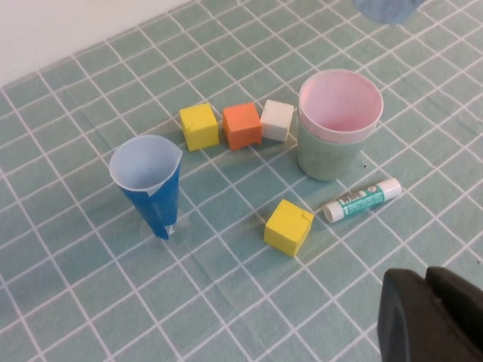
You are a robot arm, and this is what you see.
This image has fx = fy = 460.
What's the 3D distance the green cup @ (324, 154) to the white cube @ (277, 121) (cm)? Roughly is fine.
9 centimeters

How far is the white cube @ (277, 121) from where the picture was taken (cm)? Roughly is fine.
51 centimeters

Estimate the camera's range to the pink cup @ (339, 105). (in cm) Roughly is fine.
47 centimeters

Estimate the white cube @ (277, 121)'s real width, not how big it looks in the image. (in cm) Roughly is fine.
3 centimeters

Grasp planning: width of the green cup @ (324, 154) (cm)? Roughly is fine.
7 centimeters

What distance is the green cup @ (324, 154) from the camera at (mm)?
439 millimeters

